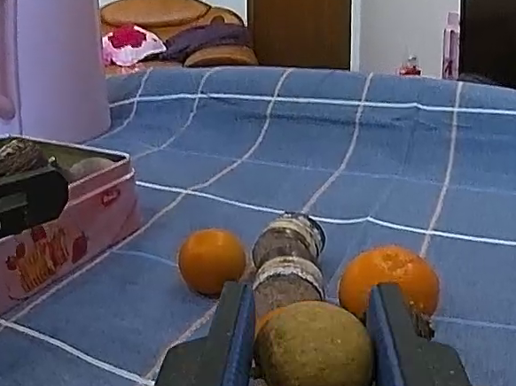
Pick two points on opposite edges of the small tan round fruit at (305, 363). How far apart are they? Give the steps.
Real size ≈ 2.2 cm
Endpoints: (264, 377), (370, 342)
Size in the image = √((370 − 264)² + (377 − 342)²) = 112 px
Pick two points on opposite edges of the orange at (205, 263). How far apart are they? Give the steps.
Real size ≈ 3.6 cm
Endpoints: (183, 279), (240, 239)
Size in the image = √((240 − 183)² + (279 − 239)²) = 70 px
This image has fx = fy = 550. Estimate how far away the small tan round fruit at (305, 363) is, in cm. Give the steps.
Depth = focal length × real size / size in the image = 550 × 2.2 / 112 = 10.8 cm
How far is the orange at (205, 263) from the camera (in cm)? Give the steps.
Depth = focal length × real size / size in the image = 550 × 3.6 / 70 = 28.3 cm
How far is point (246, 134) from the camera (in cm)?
52.1
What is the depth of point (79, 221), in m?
0.298
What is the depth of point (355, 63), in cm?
465.5
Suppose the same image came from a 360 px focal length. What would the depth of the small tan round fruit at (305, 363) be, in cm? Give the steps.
Depth = focal length × real size / size in the image = 360 × 2.2 / 112 = 7.1 cm
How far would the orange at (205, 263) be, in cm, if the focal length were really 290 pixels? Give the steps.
Depth = focal length × real size / size in the image = 290 × 3.6 / 70 = 14.9 cm
